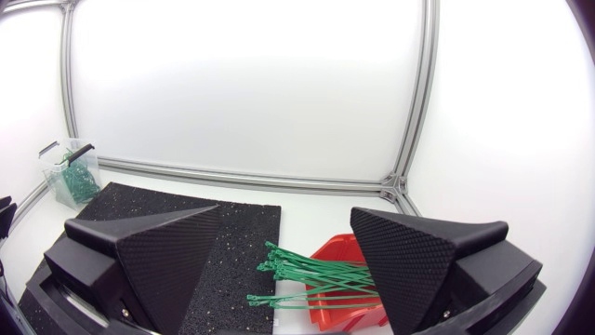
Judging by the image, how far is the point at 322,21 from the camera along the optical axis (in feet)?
1.502

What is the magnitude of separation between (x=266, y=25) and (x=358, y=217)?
53.0cm

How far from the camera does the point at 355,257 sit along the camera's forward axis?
0.336 metres

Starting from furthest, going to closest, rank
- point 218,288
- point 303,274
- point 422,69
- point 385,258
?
point 422,69 > point 218,288 > point 303,274 > point 385,258

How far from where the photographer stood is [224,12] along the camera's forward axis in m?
0.445

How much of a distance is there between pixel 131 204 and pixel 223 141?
341 mm

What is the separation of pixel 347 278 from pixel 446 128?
0.413m

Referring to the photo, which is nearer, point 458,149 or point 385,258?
point 385,258

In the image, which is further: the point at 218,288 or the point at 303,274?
the point at 218,288

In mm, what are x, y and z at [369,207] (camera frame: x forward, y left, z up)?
(586, -240, -149)

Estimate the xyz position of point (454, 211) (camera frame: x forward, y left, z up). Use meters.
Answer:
(0.360, -0.375, -0.124)

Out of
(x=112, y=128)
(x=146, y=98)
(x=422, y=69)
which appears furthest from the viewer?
(x=112, y=128)

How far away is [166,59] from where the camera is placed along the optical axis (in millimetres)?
498

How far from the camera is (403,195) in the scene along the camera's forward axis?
579 mm

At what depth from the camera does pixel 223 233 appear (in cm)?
44.3

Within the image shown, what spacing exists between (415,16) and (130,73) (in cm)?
89.0

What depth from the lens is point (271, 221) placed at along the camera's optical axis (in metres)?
0.494

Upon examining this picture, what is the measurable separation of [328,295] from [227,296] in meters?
0.175

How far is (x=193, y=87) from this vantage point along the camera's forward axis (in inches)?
21.31

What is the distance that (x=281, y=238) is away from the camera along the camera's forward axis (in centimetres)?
45.9

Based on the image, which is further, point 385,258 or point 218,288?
point 218,288

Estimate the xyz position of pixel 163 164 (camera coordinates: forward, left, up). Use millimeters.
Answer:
(642, 436, -25)

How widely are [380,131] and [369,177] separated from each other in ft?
0.516
